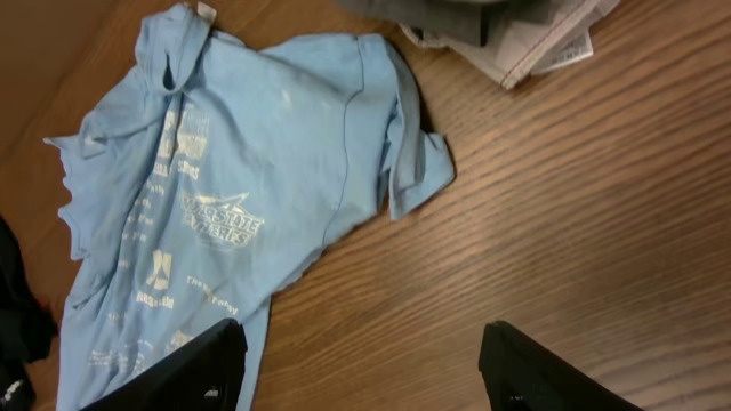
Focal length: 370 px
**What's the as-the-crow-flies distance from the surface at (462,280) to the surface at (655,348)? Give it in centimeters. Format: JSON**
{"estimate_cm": 12}

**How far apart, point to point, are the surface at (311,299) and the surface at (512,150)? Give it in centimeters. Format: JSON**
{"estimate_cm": 20}

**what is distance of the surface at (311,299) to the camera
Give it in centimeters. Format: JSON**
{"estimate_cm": 32}

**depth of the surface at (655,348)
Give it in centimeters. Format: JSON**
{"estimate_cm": 22}

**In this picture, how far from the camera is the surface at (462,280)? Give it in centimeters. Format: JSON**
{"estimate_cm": 26}

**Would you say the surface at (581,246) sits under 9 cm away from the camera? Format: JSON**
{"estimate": false}

